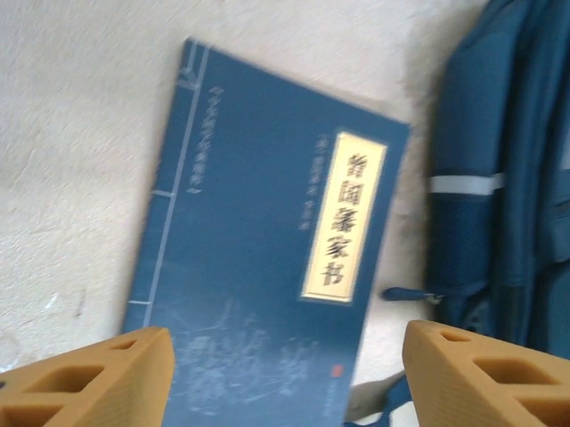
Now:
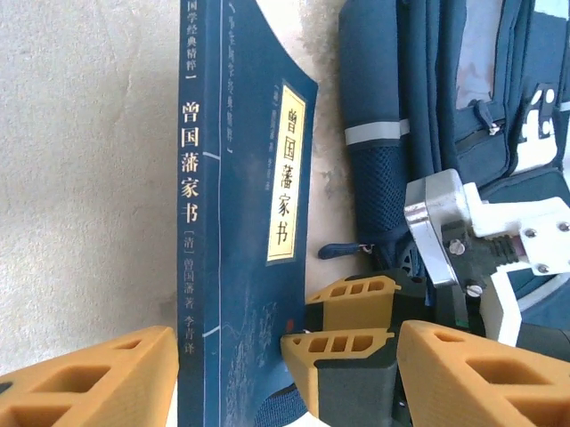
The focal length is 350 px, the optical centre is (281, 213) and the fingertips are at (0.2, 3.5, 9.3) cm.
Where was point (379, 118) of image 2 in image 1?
[467, 172]
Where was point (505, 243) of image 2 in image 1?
out of view
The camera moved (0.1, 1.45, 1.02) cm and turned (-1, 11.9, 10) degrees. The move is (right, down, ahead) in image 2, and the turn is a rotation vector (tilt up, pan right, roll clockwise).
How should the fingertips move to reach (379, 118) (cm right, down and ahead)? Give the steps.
Match in image 1: (467, 172)
Lens distortion: small
Without the rotation = (467, 172) rotated by (1, -11.9, -10) degrees = (373, 146)
Disparity in y = 146 - 118 = 28 px
Pixels from centre = 146 - 213 = -67 px
Depth = (focal length · move down - pixels from centre · move ahead) / disparity = (350 · 1.45 - (-67) · 1.02) / 28 = (507.5 - (-68.34)) / 28 = 575.84 / 28 = 20.6 cm
Right of the camera = (x - centre x) · depth / focal length = (379 - 281) · 20.6 / 350 = 5.8 cm
Down from the camera = (y - centre y) · depth / focal length = (118 - 213) · 20.6 / 350 = -5.6 cm
From the fingertips = (right, down, depth) - fingertips = (5.8, -5.6, 20.6) - (0.2, 3.5, 9.3) = (5.6, -9.1, 11.3) cm
Between the fingers? no
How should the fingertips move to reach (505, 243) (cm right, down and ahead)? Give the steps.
Match in image 1: out of view, so can't triangulate
Depth by eye ≈ 12.9 cm
Right of the camera = (x - centre x) · depth / focal length = (505 - 281) · 12.9 / 350 = 8.3 cm
Down from the camera = (y - centre y) · depth / focal length = (243 - 213) · 12.9 / 350 = 1.1 cm
From the fingertips = (right, down, depth) - fingertips = (8.3, 1.1, 12.9) - (0.2, 3.5, 9.3) = (8.1, -2.4, 3.6) cm
Between the fingers? no
